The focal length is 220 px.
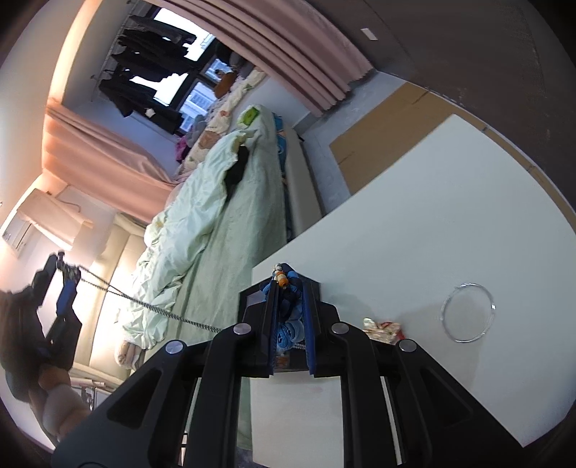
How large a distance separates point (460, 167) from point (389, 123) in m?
0.969

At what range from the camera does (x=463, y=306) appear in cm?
13.9

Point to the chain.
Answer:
(144, 306)

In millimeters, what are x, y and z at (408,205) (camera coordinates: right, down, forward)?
(139, -29, 230)

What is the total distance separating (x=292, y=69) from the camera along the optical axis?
3.916ft

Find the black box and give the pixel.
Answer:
[252, 299]

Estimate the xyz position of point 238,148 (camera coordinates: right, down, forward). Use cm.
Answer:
(-20.5, -33.7, 84.7)

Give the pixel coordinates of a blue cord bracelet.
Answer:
(288, 328)

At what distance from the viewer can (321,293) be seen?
0.276 meters

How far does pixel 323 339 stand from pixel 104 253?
2536mm

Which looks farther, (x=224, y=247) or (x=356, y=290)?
(x=224, y=247)

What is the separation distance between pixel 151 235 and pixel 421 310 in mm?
1731

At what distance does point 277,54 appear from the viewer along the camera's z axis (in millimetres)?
1097

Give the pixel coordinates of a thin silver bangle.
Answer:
(468, 311)

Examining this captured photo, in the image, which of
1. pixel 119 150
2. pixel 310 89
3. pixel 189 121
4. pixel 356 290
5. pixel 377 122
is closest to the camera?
pixel 356 290

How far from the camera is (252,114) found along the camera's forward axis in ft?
3.917

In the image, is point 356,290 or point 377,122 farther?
point 377,122

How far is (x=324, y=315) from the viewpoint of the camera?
0.088m

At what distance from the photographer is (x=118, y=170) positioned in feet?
5.305

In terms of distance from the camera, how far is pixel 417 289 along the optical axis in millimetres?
183

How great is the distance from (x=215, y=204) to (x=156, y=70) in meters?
1.740
